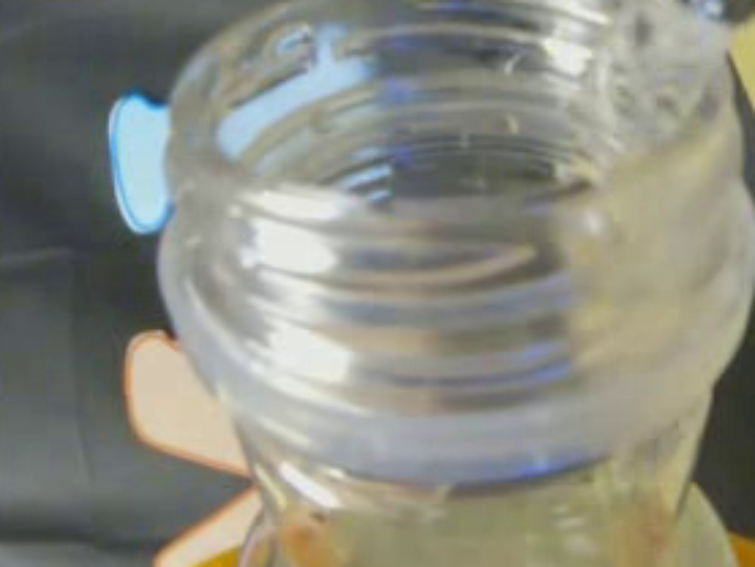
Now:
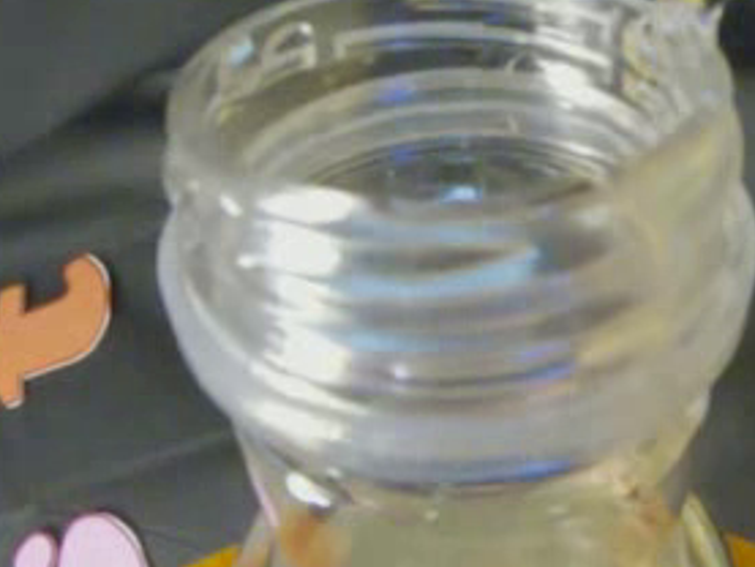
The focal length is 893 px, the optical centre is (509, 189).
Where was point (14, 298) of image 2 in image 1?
out of view
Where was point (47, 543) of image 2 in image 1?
out of view
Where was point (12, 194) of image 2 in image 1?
out of view
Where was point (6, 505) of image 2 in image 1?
out of view
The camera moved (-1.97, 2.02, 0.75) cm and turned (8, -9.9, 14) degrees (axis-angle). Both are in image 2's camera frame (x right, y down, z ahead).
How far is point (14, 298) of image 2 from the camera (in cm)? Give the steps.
Same point in image 1: out of view, so can't triangulate
Estimated depth ≈ 112.2 cm
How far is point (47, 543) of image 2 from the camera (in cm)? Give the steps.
Same point in image 1: out of view, so can't triangulate
Estimated depth ≈ 90.2 cm
